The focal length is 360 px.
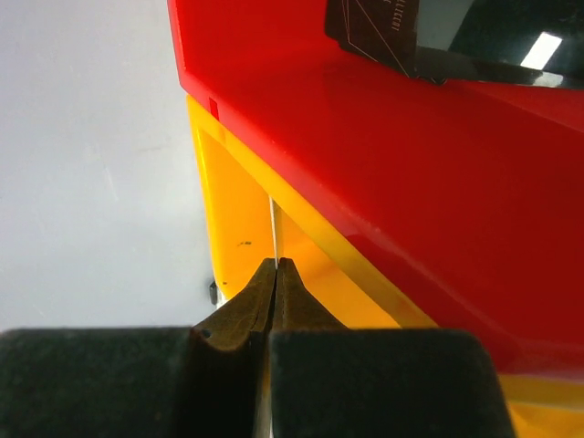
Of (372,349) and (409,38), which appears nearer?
(372,349)

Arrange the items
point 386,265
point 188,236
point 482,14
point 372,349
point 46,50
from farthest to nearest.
point 188,236, point 46,50, point 482,14, point 386,265, point 372,349

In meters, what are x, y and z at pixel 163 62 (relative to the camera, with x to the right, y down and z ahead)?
(-0.113, -0.137, 0.307)

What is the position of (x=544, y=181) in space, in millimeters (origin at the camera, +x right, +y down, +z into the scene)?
(55, -9, 78)

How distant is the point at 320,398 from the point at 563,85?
102mm

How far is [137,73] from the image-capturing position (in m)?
0.302

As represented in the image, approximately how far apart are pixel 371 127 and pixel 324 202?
30mm

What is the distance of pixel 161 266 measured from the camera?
1.744 ft

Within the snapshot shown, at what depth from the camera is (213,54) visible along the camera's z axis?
131 mm

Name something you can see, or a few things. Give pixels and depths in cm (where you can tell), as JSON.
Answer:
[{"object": "red bin", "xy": [383, 164], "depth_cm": 8.3}, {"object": "thin pale card", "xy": [275, 244]}, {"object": "dark card", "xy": [379, 32], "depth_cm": 12.6}]

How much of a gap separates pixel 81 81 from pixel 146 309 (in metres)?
0.410

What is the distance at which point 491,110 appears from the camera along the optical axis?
103 millimetres

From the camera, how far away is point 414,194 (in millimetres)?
75

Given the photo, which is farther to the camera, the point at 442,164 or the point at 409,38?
the point at 409,38

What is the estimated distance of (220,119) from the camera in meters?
0.120

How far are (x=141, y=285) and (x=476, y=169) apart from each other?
0.541 metres

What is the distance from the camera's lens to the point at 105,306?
522 millimetres

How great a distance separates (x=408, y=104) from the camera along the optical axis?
4.19 inches
